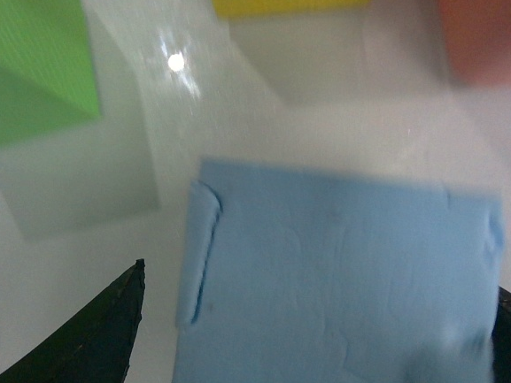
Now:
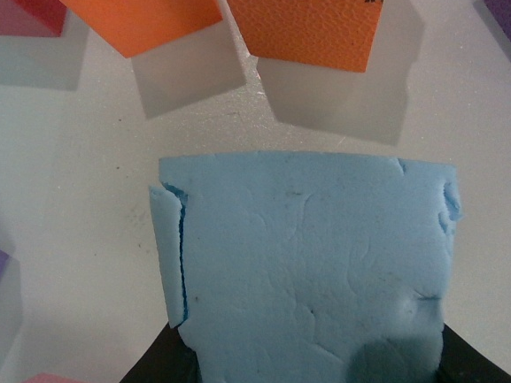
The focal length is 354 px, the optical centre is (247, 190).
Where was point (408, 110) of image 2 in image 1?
out of view
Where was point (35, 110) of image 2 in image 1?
out of view
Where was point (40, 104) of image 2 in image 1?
out of view
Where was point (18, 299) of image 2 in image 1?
out of view
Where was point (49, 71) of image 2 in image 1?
out of view
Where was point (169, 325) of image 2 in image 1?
on the gripper
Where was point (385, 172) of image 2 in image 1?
moved
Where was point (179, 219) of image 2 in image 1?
moved
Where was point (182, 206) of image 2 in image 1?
moved
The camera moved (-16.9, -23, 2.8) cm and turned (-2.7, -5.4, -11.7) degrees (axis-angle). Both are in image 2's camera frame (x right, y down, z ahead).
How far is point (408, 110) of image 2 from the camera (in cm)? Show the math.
Same point in image 1: out of view, so can't triangulate
Depth ≈ 16.2 cm
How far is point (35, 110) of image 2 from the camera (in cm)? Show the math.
Same point in image 1: out of view, so can't triangulate
Depth ≈ 20.6 cm
